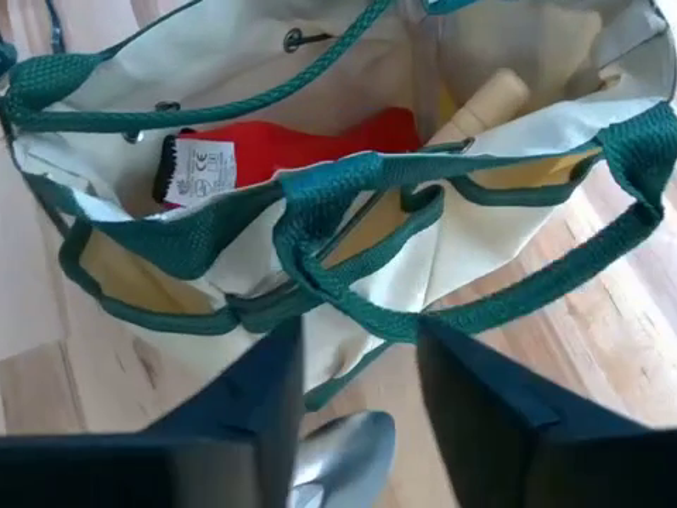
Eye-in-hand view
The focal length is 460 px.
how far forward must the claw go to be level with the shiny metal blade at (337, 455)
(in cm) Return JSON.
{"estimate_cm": 8.3}

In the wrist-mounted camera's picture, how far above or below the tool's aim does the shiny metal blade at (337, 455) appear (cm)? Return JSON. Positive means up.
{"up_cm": -11.9}

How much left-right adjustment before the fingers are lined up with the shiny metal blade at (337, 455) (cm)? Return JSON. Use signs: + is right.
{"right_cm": -0.4}

